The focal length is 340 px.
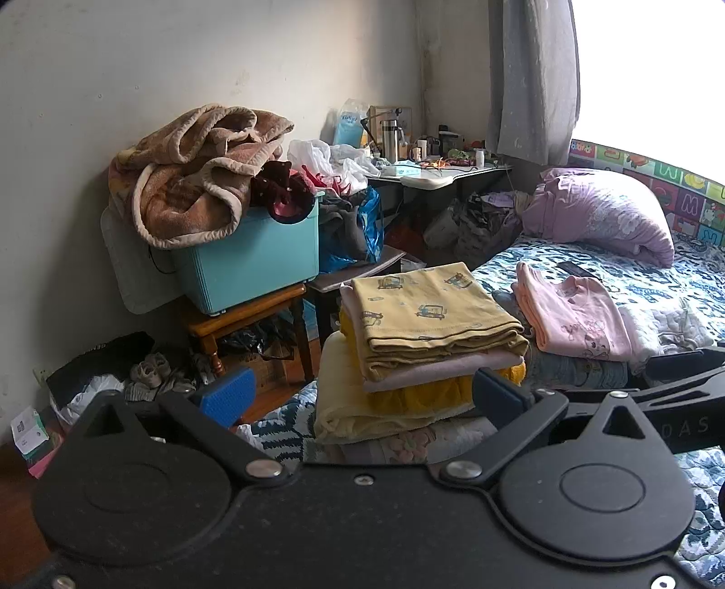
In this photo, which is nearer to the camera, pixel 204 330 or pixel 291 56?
pixel 204 330

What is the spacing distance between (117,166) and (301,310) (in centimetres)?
81.7

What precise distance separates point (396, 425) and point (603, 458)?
12.70 inches

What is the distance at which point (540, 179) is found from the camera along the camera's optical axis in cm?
148.6

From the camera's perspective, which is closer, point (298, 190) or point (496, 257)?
point (298, 190)

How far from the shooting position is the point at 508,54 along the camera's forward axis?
4.512 feet

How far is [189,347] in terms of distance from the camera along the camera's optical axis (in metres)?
1.162

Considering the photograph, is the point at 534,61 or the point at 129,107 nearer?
the point at 129,107

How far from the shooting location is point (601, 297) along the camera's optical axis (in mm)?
485

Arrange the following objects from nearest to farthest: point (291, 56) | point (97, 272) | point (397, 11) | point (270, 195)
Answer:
point (270, 195) → point (97, 272) → point (291, 56) → point (397, 11)

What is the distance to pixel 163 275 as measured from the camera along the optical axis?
983 millimetres

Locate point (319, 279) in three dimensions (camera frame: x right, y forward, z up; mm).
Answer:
(-154, 1156, 43)

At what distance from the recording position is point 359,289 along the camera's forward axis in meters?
0.396

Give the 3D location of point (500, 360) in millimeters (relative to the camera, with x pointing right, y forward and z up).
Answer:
(136, 316, -69)

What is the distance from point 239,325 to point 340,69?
135.0 cm

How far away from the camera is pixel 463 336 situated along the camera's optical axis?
316 mm

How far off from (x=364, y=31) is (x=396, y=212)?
1.130 meters

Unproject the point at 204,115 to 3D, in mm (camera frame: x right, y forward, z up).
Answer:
(-496, 859, 546)

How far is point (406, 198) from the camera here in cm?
208.0

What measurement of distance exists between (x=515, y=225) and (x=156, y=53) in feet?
5.659

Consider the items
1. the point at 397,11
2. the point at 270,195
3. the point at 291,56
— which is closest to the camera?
the point at 270,195

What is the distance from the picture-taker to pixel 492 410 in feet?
0.371

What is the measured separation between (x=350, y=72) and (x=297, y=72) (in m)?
0.337
